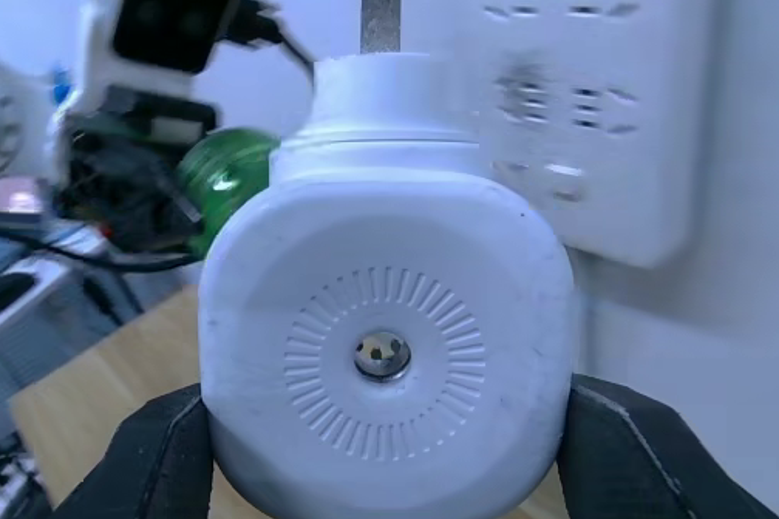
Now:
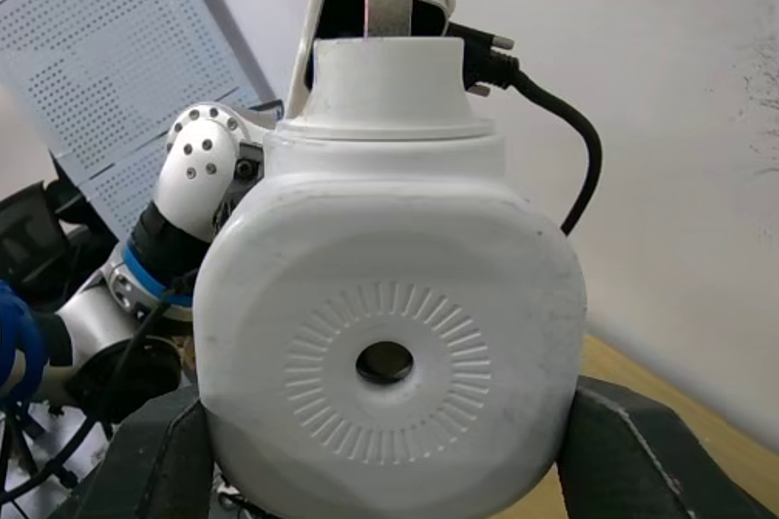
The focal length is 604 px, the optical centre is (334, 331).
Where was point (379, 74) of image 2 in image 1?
moved
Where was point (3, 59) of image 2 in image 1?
out of view
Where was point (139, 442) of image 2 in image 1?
on the gripper
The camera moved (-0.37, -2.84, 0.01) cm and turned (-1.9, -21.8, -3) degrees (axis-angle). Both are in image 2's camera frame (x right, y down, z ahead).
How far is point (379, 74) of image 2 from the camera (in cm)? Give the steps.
Match in image 1: it moved, so can't triangulate
Depth ≈ 8.0 cm
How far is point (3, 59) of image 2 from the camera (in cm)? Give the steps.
Match in image 1: out of view, so can't triangulate
Depth ≈ 115.1 cm
